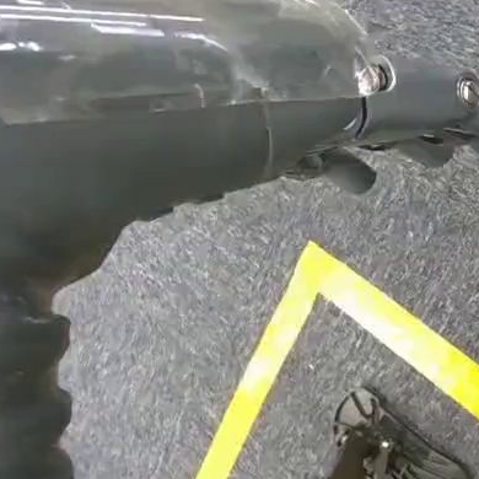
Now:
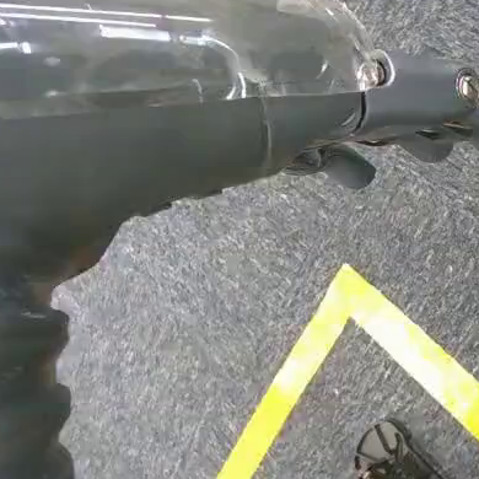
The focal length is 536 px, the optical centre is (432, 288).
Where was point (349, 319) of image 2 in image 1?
[318, 295]
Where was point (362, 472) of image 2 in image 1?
[340, 437]
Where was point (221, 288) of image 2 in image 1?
[191, 279]
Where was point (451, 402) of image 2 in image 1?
[421, 363]
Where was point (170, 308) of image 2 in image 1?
[141, 305]
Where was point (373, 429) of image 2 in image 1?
[349, 397]
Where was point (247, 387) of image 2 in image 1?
[224, 373]
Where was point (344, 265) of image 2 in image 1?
[309, 243]
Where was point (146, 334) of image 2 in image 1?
[119, 334]
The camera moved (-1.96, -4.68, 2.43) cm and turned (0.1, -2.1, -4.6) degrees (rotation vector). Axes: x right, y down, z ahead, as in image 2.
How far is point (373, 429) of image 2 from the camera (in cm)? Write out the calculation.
Match in image 1: (349, 397)
Lens distortion: small
Without the rotation = (349, 397) rotated by (-0.1, 2.1, 4.6) degrees = (361, 391)
Disparity in y = 391 − 429 = -38 px
Pixels from centre = 391 − 288 = 103 px
Depth = (focal length × move down − pixels from centre × move ahead) ÷ disparity = (536 × (-4.68) − 103 × 2.43) ÷ (-38) = (-2508.48 − 250.29) ÷ (-38) = -2758.77 ÷ (-38) = 72.6 cm
